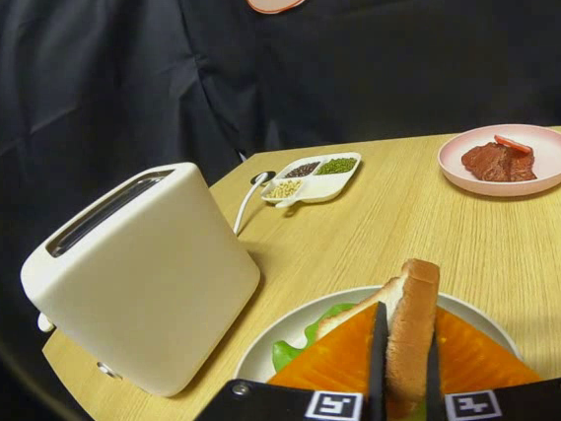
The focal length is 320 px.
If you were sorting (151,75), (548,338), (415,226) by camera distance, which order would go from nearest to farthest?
(548,338) < (415,226) < (151,75)

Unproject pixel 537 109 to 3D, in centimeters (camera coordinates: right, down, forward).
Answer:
(52.8, -24.5, 48.9)

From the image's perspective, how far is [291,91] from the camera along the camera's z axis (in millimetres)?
888

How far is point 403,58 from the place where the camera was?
0.615m

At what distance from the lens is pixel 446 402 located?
6.2cm

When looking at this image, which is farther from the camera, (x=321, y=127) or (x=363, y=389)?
(x=321, y=127)

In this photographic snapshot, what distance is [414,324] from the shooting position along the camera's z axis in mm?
110

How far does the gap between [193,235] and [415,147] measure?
1.541 feet

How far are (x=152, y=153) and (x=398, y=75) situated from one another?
2.527ft

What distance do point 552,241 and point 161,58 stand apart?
112.8 centimetres

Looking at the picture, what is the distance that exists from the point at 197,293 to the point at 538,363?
27.2 centimetres

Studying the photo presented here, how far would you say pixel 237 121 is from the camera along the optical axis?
1054 millimetres

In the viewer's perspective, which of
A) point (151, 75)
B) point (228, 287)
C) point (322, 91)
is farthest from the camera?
point (151, 75)

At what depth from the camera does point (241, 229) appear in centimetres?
49.9

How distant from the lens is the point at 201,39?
36.63 inches

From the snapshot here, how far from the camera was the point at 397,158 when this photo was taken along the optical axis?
0.547m

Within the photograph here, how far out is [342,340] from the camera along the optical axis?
4.50 inches

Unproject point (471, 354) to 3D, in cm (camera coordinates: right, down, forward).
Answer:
(5.9, 6.1, 8.8)

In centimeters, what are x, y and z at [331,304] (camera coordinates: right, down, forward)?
(3.7, 8.8, 25.4)

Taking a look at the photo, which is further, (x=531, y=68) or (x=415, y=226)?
(x=531, y=68)

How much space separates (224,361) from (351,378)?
222mm

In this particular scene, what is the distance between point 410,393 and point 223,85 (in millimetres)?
1082

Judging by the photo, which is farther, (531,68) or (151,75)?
(151,75)
